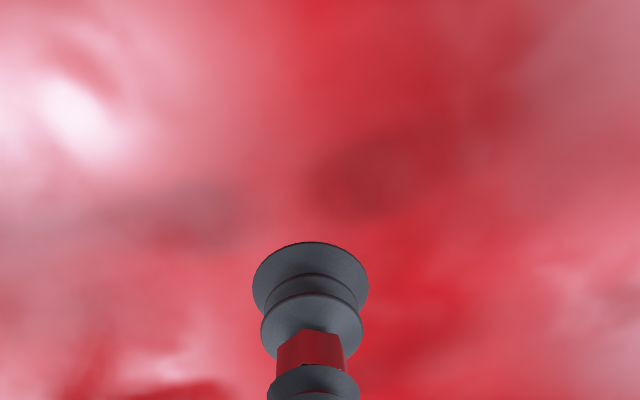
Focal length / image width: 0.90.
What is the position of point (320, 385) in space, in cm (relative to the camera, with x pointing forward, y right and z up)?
(9.4, 0.0, -3.0)

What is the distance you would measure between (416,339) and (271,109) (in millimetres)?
83

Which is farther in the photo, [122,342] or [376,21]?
[122,342]

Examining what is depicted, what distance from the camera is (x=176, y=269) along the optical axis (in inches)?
6.06

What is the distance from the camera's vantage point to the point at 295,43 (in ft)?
0.406

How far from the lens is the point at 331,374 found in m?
0.095

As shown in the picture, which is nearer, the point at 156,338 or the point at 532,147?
the point at 532,147

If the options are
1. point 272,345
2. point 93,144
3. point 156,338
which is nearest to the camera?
point 272,345

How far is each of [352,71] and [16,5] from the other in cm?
7.1

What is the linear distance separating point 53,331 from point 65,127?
6.5cm

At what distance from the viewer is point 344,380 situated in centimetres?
9.6

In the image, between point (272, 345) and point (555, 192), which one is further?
point (555, 192)

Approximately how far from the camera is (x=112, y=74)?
4.96 inches

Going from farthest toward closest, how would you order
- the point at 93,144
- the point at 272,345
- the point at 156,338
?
the point at 156,338
the point at 93,144
the point at 272,345

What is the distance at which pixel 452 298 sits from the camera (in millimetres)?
162

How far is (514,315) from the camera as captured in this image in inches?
6.56

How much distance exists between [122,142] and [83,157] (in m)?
0.010

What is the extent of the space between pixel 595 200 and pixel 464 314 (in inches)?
1.87

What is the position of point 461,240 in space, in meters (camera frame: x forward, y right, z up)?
(0.152, 0.037, -0.011)

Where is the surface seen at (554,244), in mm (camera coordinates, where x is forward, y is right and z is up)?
(154, 63, -12)

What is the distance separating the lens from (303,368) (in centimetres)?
9.5

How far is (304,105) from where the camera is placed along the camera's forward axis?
0.430 feet

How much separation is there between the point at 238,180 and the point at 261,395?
0.077 m
